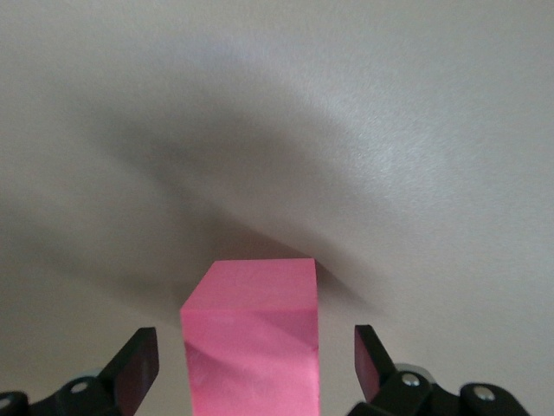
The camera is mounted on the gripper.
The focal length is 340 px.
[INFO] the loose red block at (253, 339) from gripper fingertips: 2.5 cm.
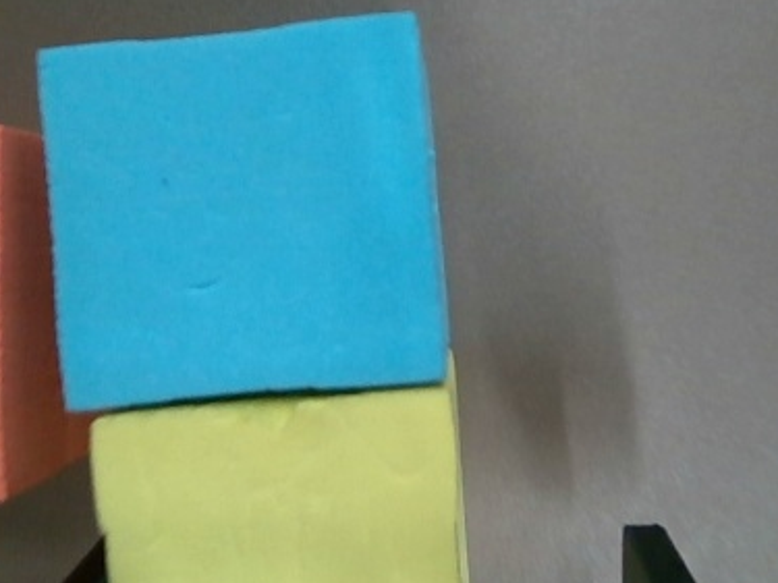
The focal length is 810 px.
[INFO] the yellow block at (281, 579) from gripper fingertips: 4.2 cm.
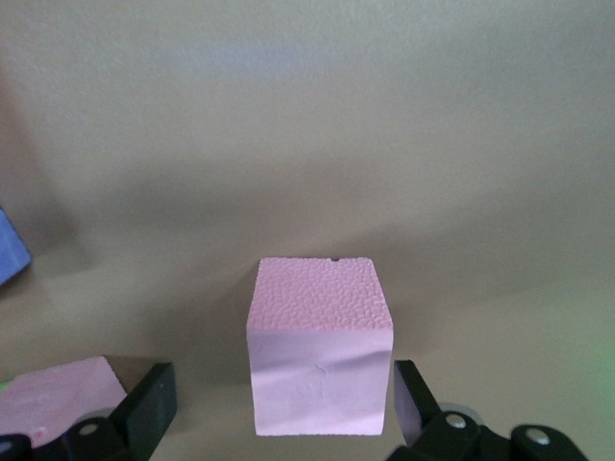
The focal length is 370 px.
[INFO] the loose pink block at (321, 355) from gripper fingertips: 2.4 cm.
